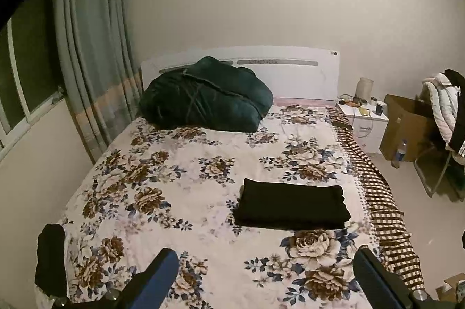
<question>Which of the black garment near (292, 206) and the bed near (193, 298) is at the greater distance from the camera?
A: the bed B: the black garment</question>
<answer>B</answer>
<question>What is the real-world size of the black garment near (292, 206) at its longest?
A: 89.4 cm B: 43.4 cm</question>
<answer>B</answer>
